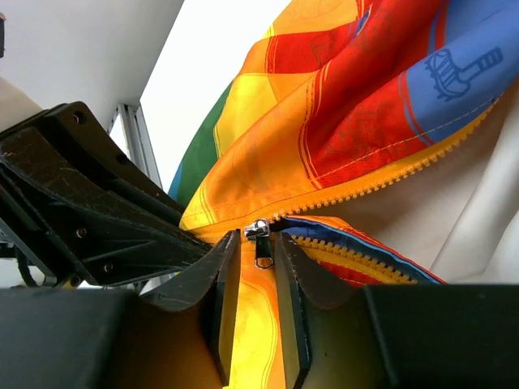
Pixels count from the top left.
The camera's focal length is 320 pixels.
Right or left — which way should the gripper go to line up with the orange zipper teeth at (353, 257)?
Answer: Right.
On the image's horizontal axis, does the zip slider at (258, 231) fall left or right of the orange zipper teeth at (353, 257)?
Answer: Left.
